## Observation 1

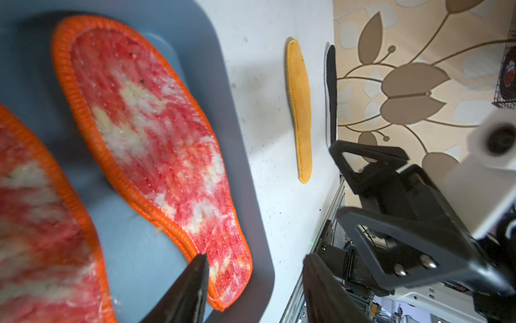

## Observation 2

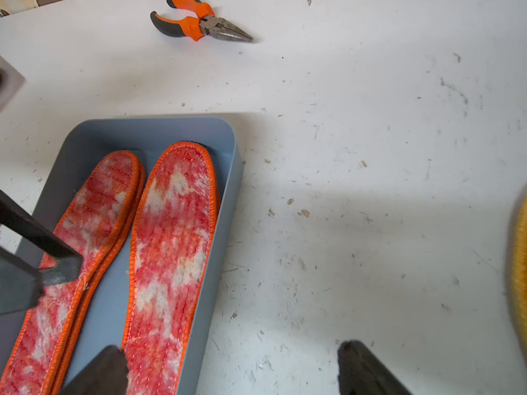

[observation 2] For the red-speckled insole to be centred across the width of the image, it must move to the right.
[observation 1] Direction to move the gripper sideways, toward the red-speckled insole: left.
